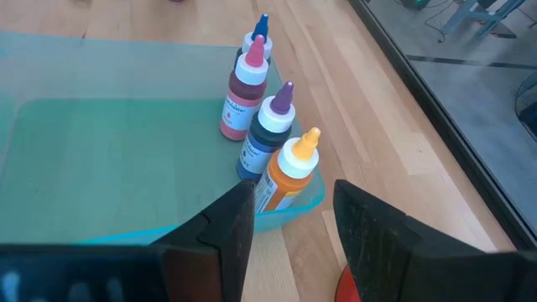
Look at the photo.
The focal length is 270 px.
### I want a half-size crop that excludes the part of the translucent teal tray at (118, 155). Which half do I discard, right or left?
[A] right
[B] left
[B] left

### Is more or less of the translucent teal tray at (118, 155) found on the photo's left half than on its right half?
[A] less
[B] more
[B] more

